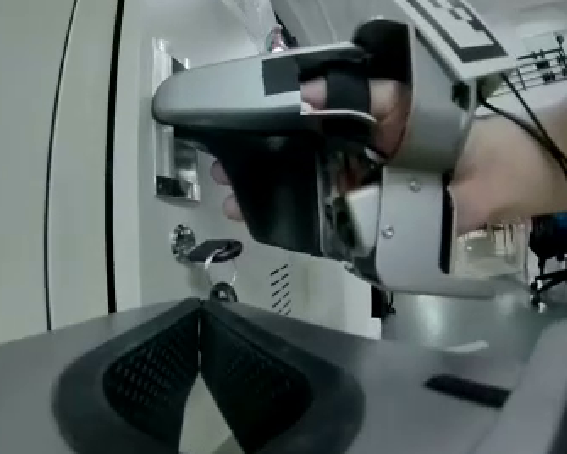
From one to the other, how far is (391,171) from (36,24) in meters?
0.185

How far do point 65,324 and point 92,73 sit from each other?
130 mm

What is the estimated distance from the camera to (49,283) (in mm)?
77

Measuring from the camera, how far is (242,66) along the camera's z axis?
0.320 feet

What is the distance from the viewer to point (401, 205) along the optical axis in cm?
11.2

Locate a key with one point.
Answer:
[207,249]

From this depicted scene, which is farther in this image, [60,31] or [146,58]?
[146,58]

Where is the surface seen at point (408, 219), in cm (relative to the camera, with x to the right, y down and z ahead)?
(5.4, -0.2, 11.2)

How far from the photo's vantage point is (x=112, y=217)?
109mm

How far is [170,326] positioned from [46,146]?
9.4 cm

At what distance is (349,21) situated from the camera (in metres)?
4.579

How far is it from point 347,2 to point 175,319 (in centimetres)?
606.9

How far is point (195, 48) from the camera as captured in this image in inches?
6.73

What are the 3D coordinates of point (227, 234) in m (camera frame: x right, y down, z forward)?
(-0.040, 0.006, 0.188)

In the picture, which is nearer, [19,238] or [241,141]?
[19,238]

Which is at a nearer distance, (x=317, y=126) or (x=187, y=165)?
(x=317, y=126)

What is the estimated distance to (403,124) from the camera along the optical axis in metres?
0.107

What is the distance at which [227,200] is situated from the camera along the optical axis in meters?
0.156
